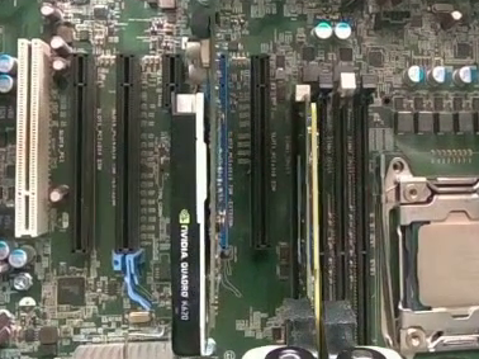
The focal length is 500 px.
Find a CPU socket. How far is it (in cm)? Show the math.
Pixel: (456, 282)
Endpoints: (456, 178), (456, 349)
Span in pixels = 349 - 178 = 171 px
Real span ≈ 8.3 cm
Distance = focal length · real span / span in pixels = 500 · 8.3 / 171 = 24.3 cm
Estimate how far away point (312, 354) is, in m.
0.124
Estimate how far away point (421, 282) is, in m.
0.239
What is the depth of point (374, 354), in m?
0.118
